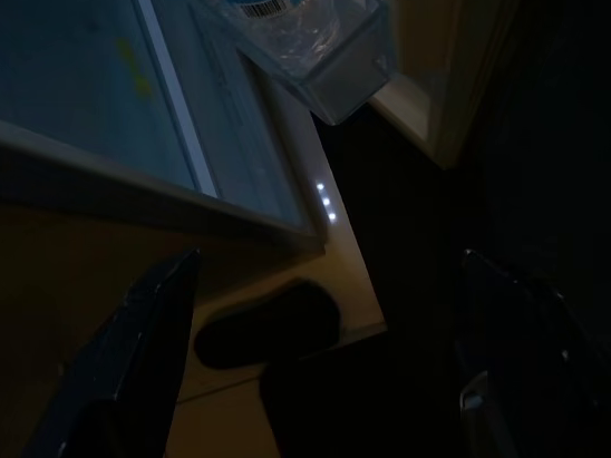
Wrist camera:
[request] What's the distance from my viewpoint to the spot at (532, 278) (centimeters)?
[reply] 9.0 centimeters
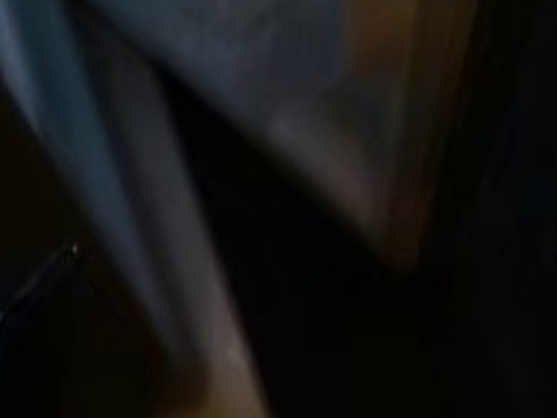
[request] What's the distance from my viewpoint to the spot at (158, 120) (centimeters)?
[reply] 81.5 centimeters
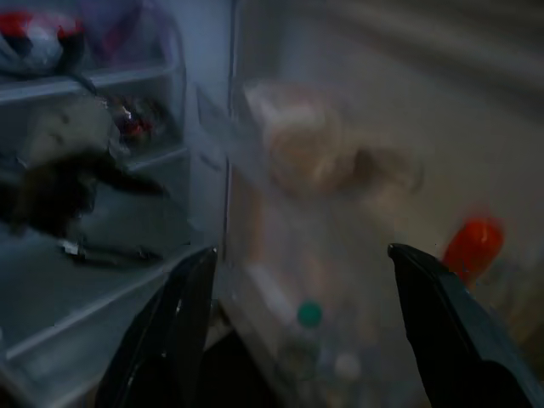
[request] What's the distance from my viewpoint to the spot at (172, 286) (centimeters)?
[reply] 8.4 centimeters
